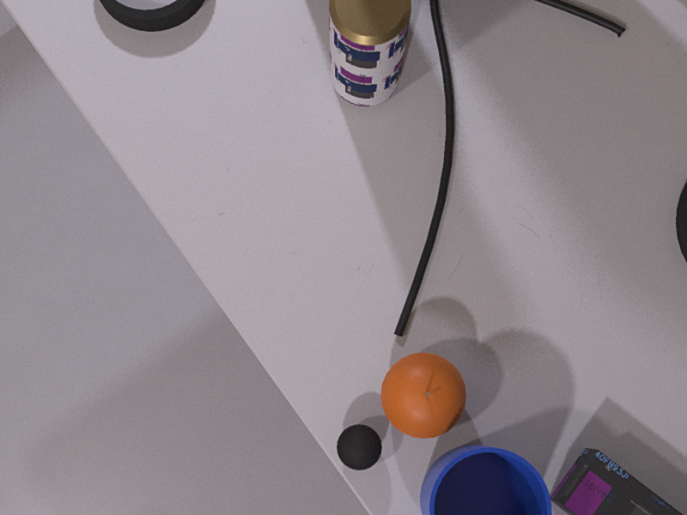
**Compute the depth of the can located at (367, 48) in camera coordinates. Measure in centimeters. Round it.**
Approximately 64cm

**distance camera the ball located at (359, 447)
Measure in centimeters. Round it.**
Approximately 69cm

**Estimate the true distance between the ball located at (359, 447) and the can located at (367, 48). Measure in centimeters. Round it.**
Approximately 27cm

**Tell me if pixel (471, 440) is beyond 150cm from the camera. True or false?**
False

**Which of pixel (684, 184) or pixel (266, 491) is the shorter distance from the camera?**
Pixel (684, 184)

